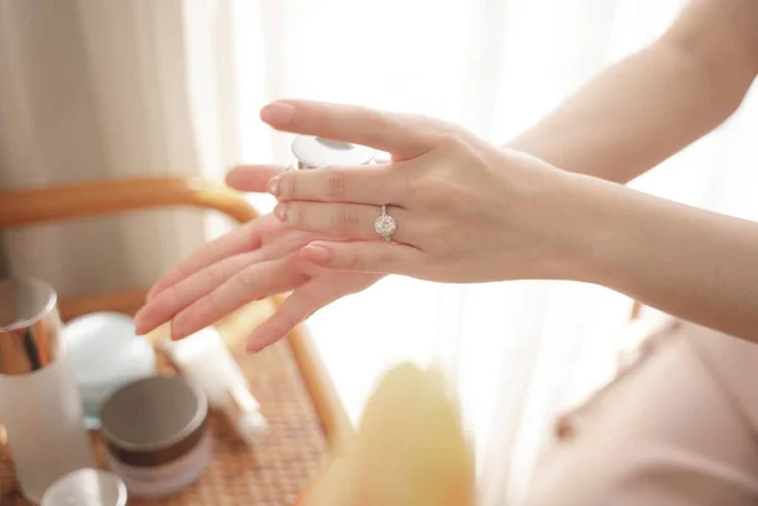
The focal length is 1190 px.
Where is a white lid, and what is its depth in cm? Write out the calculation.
Location: (330, 152)
Endpoints: (292, 148), (373, 157)
Apparent size = sqrt((373 - 292)^2 + (157 - 148)^2) = 81 px
Actual size: about 4.4 cm
Depth = focal length * actual size / apparent size = 1190 * 4.4 / 81 = 64.6 cm
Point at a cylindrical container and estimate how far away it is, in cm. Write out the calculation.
Location: (157, 435)
Endpoints: (154, 376), (159, 496)
Apparent size = sqrt((159 - 154)^2 + (496 - 376)^2) = 120 px
Actual size: about 7.1 cm
Depth = focal length * actual size / apparent size = 1190 * 7.1 / 120 = 70.4 cm
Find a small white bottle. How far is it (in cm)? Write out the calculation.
Location: (219, 381)
Endpoints: (186, 338), (263, 438)
Apparent size = sqrt((263 - 186)^2 + (438 - 338)^2) = 126 px
Actual size: about 8.2 cm
Depth = focal length * actual size / apparent size = 1190 * 8.2 / 126 = 77.4 cm
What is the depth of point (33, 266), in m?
0.933
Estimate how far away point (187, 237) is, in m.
0.990
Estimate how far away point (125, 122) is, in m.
0.903
